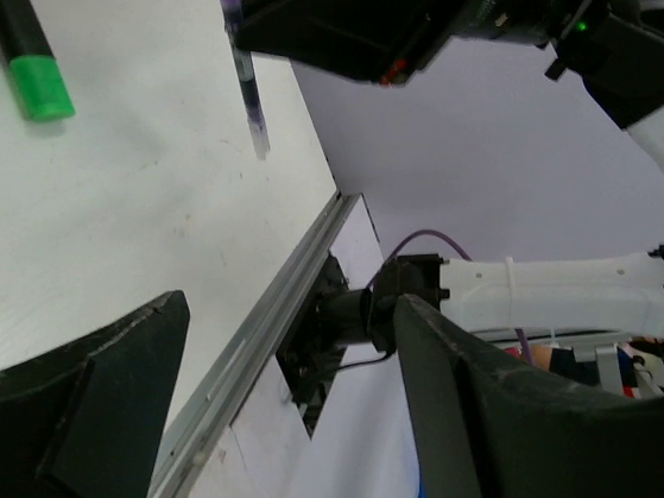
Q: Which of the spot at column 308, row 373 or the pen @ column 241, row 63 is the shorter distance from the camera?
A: the pen @ column 241, row 63
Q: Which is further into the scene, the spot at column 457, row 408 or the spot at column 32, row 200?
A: the spot at column 32, row 200
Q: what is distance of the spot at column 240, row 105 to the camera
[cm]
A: 47.7 cm
